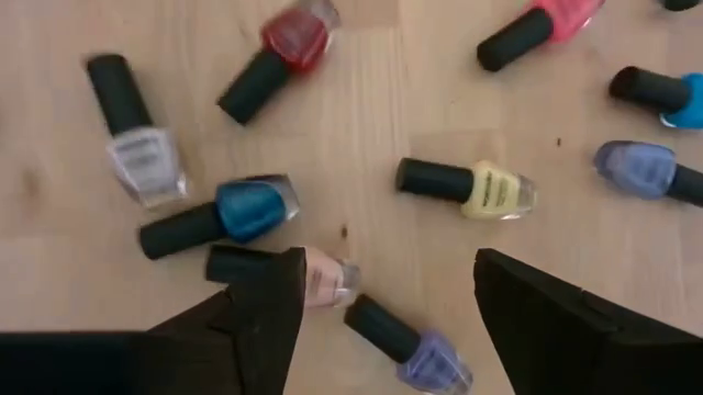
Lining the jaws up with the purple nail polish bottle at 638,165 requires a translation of 12.1 centimetres right and 1.4 centimetres up.
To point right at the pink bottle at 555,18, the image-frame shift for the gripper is up.
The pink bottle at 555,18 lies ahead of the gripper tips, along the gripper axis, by 7.8 centimetres.
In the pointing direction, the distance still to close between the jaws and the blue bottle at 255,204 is 3.2 centimetres.
